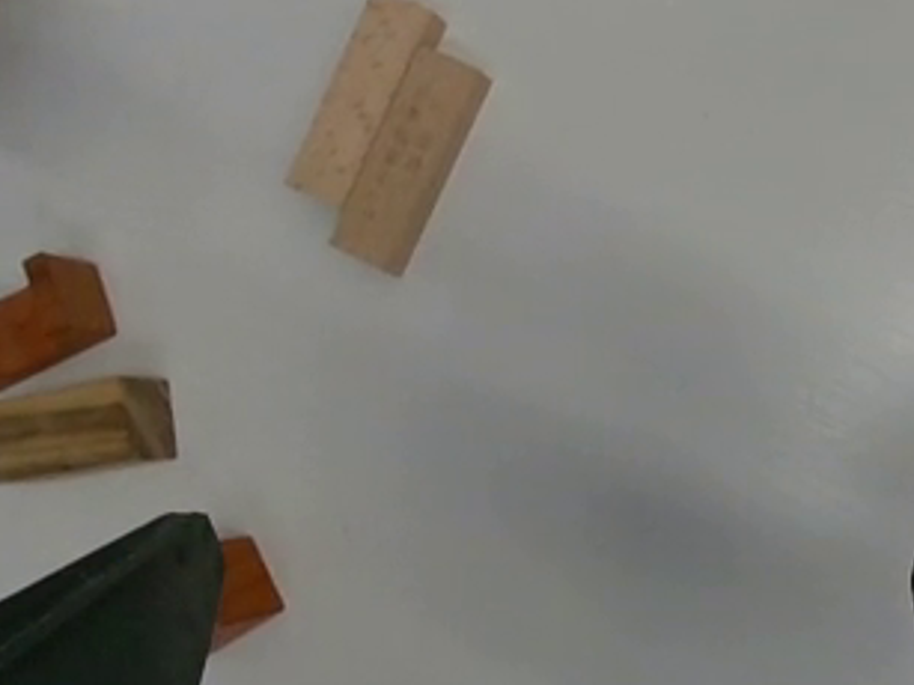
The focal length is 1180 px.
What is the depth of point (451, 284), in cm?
39.9
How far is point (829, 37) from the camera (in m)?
0.37
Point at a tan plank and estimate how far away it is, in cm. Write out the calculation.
Location: (394, 28)
Opposite edges: (316, 195), (413, 1)
Size in pixels = √((413 − 316)² + (195 − 1)²) = 217 px
Actual size ≈ 7.3 cm
Depth = focal length × actual size / size in pixels = 1180 × 7.3 / 217 = 39.7 cm
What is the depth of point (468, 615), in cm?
39.1
